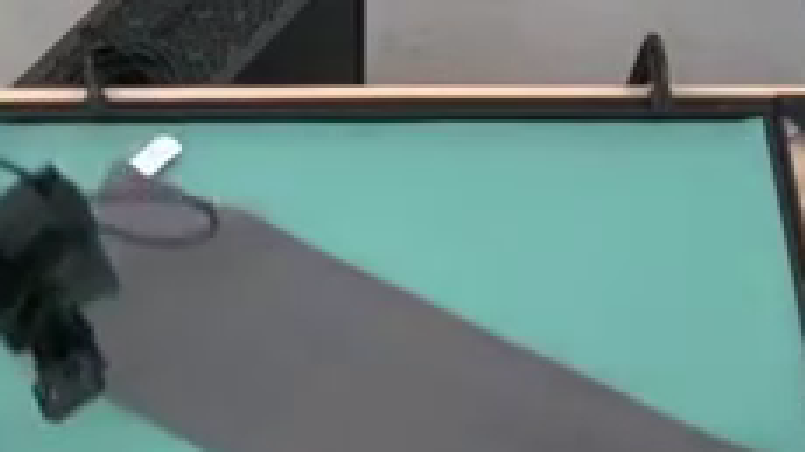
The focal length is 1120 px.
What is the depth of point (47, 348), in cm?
91.3
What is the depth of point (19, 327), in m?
0.89
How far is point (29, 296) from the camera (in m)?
0.87
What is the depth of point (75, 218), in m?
0.84
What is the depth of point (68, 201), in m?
0.84
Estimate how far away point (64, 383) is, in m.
0.88
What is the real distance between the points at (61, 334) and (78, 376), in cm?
6.5
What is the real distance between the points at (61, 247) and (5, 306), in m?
0.08
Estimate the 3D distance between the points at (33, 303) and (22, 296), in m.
0.01
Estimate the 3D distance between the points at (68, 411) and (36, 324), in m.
0.07
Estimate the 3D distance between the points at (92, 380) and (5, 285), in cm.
10.0
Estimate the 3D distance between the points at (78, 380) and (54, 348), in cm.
4.7
